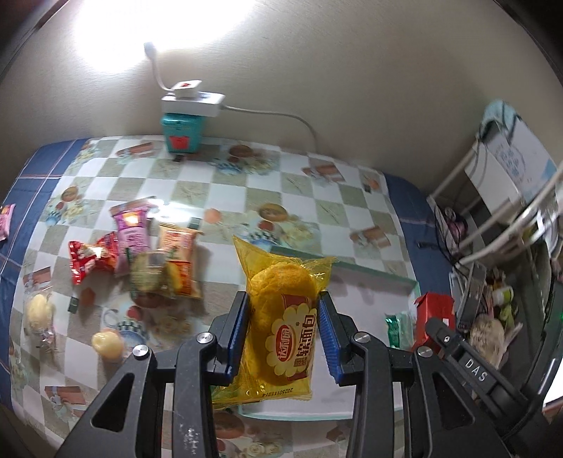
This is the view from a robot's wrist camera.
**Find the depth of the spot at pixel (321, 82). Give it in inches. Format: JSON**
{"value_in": 13.4}

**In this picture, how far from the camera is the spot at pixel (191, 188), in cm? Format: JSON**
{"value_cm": 34.9}

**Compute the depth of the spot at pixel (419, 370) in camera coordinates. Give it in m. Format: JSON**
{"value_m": 0.054}

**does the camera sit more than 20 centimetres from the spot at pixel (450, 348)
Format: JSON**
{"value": false}

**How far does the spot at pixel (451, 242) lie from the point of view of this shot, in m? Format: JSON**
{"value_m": 0.490}

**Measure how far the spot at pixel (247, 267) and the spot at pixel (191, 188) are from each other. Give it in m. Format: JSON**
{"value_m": 0.290}

